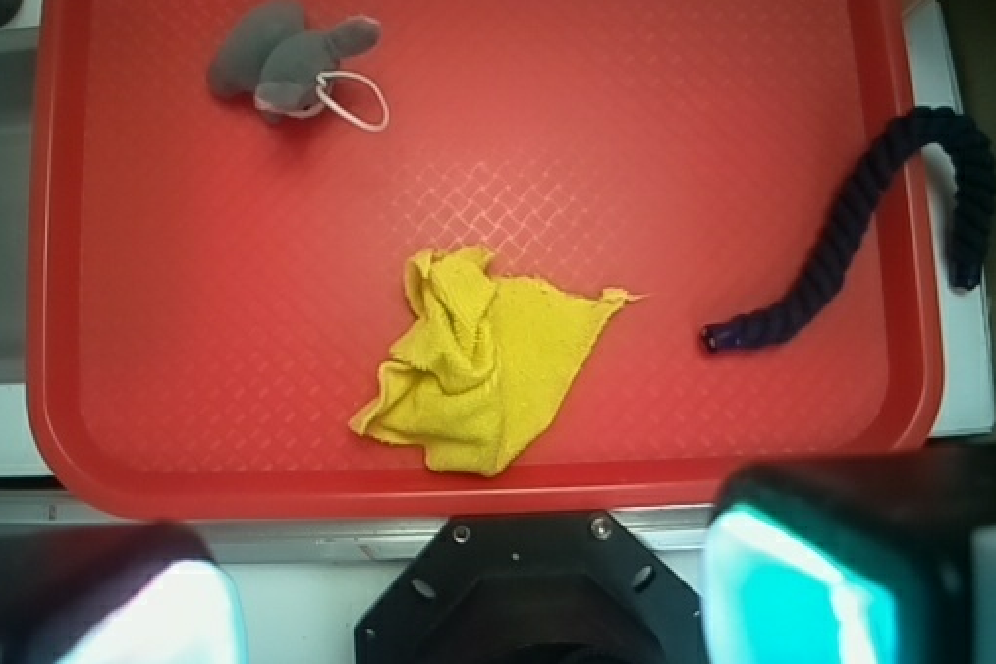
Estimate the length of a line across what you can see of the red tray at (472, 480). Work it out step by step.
Physical size ≈ 41.1 cm
Edges: (33, 198), (924, 184)
Size in the image = √((924 - 33)² + (198 - 184)²) = 891 px
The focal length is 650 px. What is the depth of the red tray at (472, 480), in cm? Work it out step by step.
Depth = focal length × physical size / size in the image = 650 × 41.1 / 891 = 30.0 cm
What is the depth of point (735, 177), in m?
0.304
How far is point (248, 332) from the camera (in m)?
0.296
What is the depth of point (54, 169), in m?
0.289
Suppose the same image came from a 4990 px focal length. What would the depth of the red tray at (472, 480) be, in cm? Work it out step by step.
Depth = focal length × physical size / size in the image = 4990 × 41.1 / 891 = 230.2 cm
